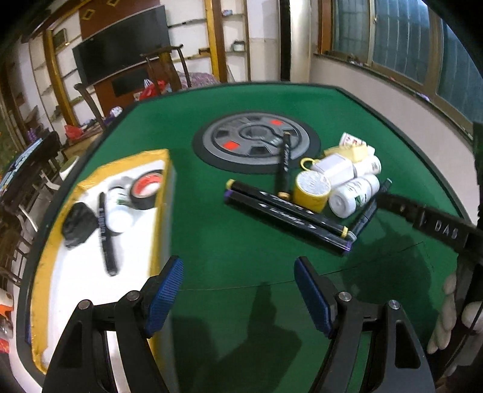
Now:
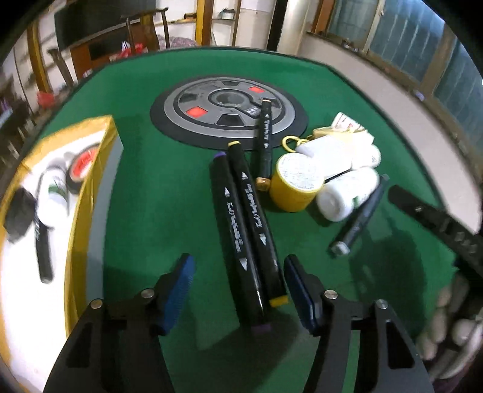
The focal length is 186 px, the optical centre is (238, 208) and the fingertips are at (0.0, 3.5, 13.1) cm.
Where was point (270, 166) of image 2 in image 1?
[289, 183]
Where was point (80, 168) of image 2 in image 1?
[140, 188]
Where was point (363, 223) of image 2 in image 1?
[367, 219]
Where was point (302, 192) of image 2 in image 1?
[315, 197]
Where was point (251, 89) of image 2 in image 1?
[271, 123]
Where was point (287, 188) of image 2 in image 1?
[304, 194]
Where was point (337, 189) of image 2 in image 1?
[343, 193]
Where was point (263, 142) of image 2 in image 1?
[284, 167]
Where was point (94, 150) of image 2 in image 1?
[151, 175]
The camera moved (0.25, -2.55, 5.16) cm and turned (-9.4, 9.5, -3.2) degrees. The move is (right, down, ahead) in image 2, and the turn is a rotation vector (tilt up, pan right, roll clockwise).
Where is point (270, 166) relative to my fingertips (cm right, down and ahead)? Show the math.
In image 1: (289, 183)
Lens distortion: too large to triangulate
Depth by eye: about 16.4 cm
Right of the camera = (x - centre x) * depth / focal length = (270 - 238) * 16.4 / 186 = 2.8 cm
Down from the camera = (y - centre y) * depth / focal length = (166 - 208) * 16.4 / 186 = -3.7 cm
From the fingertips = (right, down, depth) - fingertips = (2.8, -3.7, 16.4) - (0.0, 3.5, 13.1) = (2.8, -7.2, 3.3) cm
Is that point where the fingertips would close? no
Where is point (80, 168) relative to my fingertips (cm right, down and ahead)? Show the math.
In image 1: (140, 188)
Lens distortion: too large to triangulate
Depth by eye: about 13.4 cm
Right of the camera: about -16.0 cm
Down from the camera: about -4.1 cm
From the fingertips = (right, down, depth) - fingertips = (-16.0, -4.1, 13.4) - (0.0, 3.5, 13.1) = (-16.0, -7.6, 0.3) cm
Is that point where the fingertips would close? no
